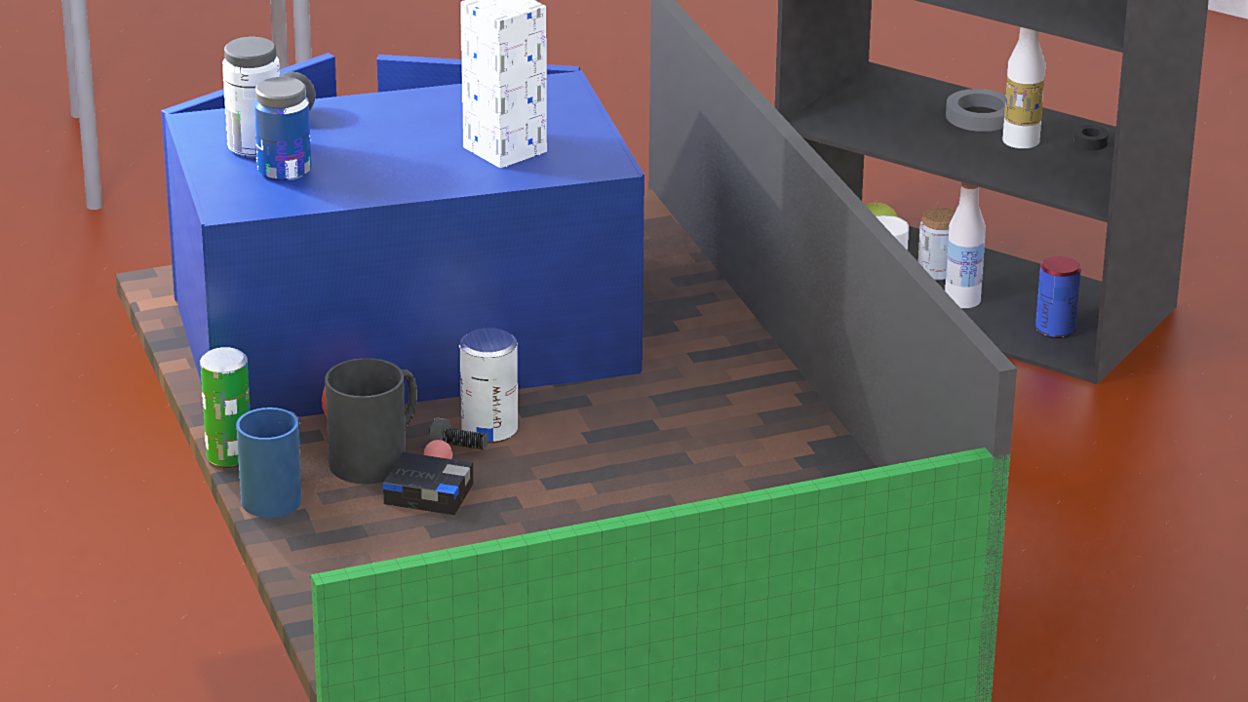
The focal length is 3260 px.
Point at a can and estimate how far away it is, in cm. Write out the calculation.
Pixel: (223, 403)
Edge pixels: (222, 347), (230, 467)
Size in the image = √((230 - 222)² + (467 - 347)²) = 120 px
True size ≈ 14.2 cm
Depth = focal length · true size / size in the image = 3260 · 14.2 / 120 = 385.8 cm
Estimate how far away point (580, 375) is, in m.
3.931
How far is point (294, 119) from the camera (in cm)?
376.2
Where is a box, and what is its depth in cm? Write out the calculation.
Pixel: (504, 79)
Edge pixels: (462, 84), (545, 83)
Size in the image = √((545 - 462)² + (84 - 83)²) = 83 px
True size ≈ 9.8 cm
Depth = focal length · true size / size in the image = 3260 · 9.8 / 83 = 384.9 cm
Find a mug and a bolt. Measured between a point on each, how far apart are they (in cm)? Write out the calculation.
Mug: pixel (269, 462), depth ≈ 362.9 cm
Bolt: pixel (455, 436), depth ≈ 377.5 cm
Difference in the image plane ≈ 20.1 cm
Depth difference = 377.5 - 362.9 = 14.6 cm
Straight-line distance = √(difference in the image plane² + depth difference²) = √(20.1² + 14.6²) = 24.8 cm
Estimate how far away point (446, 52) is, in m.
6.318
